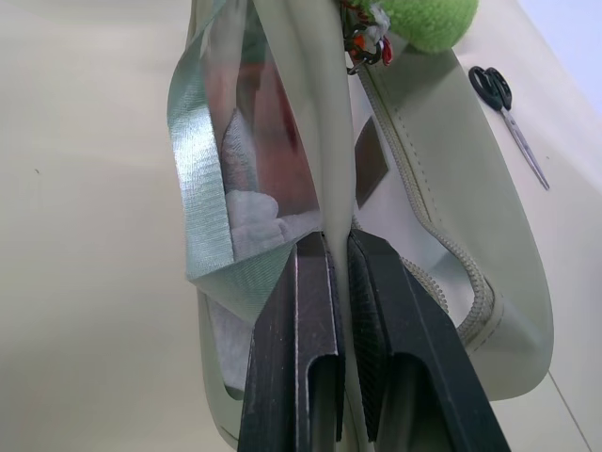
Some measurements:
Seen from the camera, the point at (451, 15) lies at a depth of 119mm.
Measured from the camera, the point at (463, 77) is 135mm away.
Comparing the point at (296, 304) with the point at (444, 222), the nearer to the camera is the point at (296, 304).
